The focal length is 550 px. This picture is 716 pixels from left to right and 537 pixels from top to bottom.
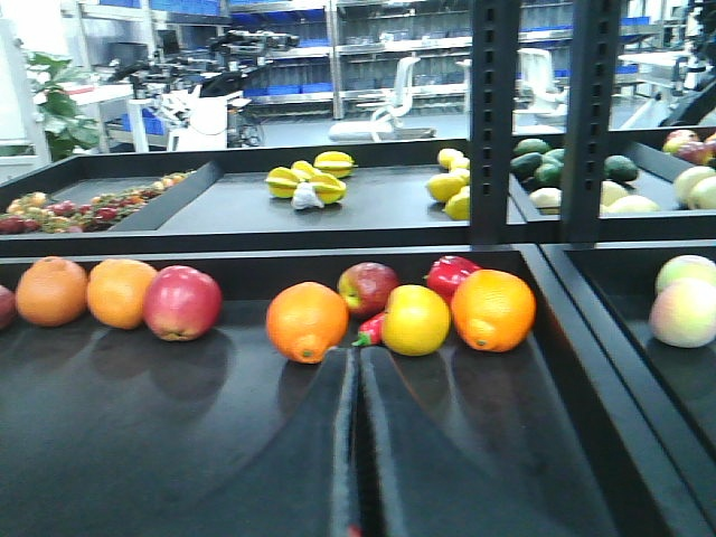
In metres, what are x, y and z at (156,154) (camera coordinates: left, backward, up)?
(0.569, -1.595, 0.274)

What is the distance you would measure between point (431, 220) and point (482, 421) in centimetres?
60.9

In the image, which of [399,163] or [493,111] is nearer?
[493,111]

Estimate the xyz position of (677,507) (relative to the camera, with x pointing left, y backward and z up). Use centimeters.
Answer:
(-20.1, -34.8, -16.1)

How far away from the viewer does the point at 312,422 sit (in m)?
0.09

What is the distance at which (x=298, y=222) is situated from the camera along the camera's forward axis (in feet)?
3.77

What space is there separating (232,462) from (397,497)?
484 millimetres

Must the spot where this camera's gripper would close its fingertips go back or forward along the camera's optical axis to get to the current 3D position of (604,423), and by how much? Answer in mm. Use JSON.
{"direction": "forward", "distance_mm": 324}

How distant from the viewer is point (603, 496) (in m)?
0.44

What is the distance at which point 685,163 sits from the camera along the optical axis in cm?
120.0

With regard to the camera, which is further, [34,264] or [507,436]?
[34,264]

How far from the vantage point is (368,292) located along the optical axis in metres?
0.71

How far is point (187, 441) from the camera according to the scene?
53.7 cm

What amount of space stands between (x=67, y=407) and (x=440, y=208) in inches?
31.12

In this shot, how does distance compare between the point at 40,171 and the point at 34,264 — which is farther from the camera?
the point at 40,171

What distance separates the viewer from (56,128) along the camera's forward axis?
2.21 meters

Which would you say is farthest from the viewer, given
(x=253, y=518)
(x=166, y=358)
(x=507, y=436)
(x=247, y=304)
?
(x=247, y=304)

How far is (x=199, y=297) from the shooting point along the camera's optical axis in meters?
0.70

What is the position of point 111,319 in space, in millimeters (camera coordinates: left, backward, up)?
(320, -734, -91)

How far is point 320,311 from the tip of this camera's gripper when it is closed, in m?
0.51

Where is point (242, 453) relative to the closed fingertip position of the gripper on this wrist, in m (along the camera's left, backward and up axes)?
(0.105, -0.396, -0.158)

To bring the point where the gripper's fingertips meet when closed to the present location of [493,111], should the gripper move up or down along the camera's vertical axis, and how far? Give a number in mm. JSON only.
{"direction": "up", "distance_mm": 211}

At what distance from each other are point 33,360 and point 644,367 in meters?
0.69

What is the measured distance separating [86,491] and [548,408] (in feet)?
1.41

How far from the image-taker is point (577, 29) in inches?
27.21

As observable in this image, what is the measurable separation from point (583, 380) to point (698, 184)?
2.211 feet

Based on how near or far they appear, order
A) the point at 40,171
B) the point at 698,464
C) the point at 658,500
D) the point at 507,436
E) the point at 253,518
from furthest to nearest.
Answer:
the point at 40,171 > the point at 507,436 > the point at 698,464 > the point at 658,500 > the point at 253,518
